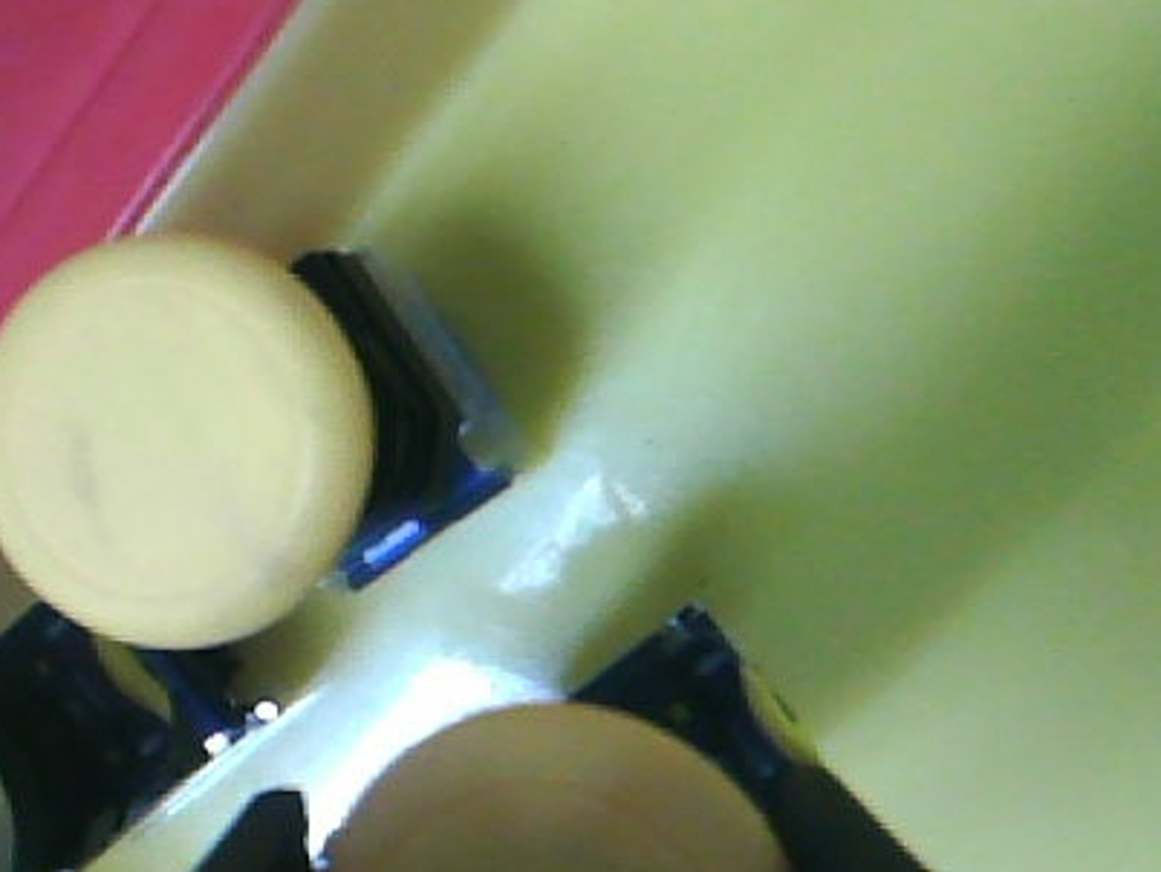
Q: To pick up the yellow button at pixel 174,428, how wide is it across?
A: 4 cm
Q: Between the yellow button at pixel 174,428 and the red tray, which is at greater depth?
A: the red tray
